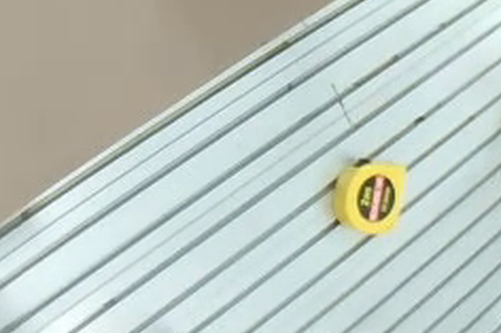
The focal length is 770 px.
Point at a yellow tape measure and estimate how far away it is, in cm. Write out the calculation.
Position in the image: (370, 194)
Opposite edges: (369, 162), (369, 234)
Apparent size = 234 − 162 = 72 px
Real size ≈ 5.9 cm
Depth = focal length × real size ÷ apparent size = 770 × 5.9 ÷ 72 = 63.1 cm
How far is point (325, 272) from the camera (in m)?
0.641
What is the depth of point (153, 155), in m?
0.556
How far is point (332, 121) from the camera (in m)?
0.618
